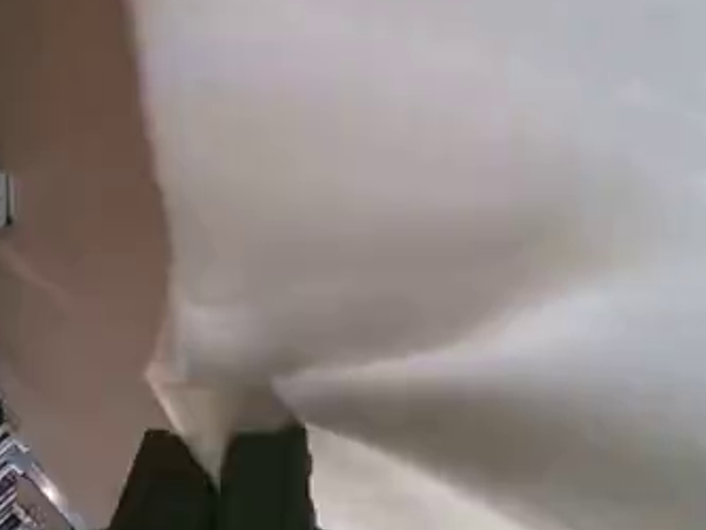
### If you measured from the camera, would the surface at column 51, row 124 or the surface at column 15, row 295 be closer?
the surface at column 51, row 124

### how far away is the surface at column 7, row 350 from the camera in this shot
810 millimeters

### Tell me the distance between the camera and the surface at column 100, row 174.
321 millimeters

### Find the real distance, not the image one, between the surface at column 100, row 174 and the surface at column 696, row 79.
251 millimeters

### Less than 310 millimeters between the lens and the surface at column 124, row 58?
yes

